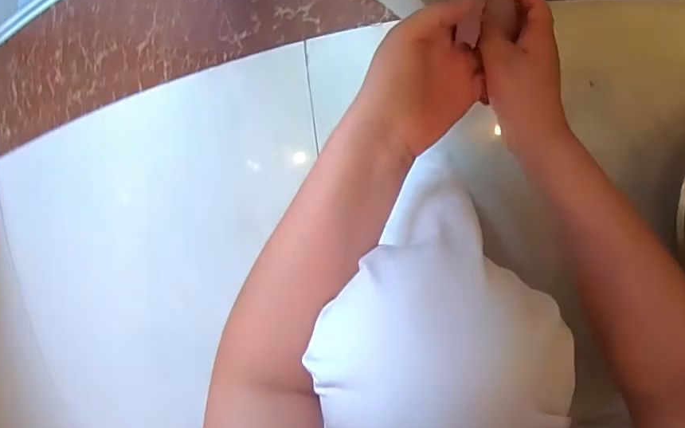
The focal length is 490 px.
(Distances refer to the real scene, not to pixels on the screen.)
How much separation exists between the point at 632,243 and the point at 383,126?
0.18m

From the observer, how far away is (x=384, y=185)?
1.074ft

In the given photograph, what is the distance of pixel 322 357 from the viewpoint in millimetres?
265

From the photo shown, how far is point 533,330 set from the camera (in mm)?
218

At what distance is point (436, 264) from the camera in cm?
24.0

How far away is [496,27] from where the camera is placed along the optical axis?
33.7cm

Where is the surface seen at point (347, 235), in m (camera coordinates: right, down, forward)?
(0.003, 0.014, 0.319)

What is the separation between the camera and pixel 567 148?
31.5 cm

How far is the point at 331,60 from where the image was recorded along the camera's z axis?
1.991 feet

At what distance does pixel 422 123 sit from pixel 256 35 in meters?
0.40

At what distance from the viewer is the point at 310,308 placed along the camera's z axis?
322 millimetres

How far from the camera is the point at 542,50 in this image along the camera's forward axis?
0.33 metres

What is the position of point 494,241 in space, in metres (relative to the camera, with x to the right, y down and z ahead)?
(0.181, 0.032, 0.569)

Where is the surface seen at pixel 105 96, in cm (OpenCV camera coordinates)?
(-40.6, -19.4, 73.4)
